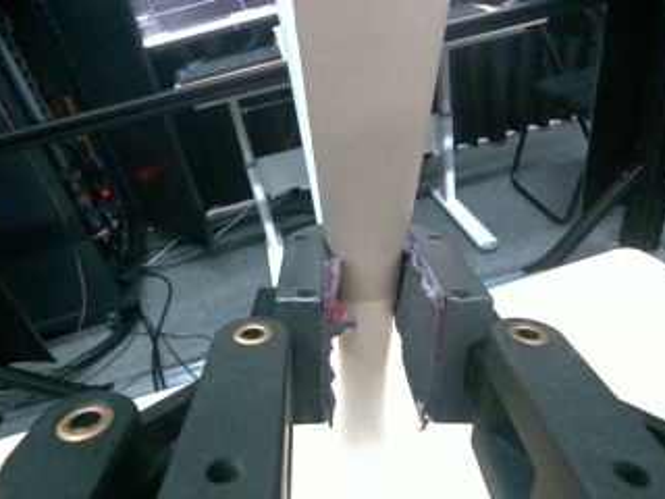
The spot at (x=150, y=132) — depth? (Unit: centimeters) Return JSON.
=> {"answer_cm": 163.8}
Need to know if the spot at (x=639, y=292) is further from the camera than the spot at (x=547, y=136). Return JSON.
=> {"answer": false}
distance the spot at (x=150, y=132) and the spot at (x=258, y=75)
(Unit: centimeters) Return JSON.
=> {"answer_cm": 84.5}
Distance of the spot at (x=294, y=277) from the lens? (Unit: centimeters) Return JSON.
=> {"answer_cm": 8.5}
